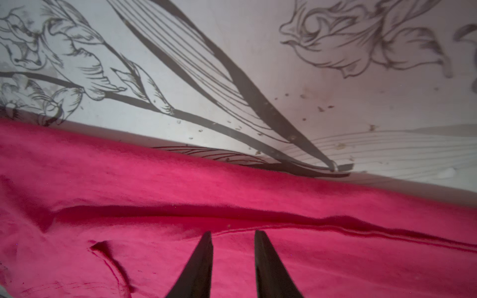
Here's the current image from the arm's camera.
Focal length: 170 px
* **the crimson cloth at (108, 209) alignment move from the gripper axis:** left 121 mm, down 33 mm
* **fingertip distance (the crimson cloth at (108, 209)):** 136 mm
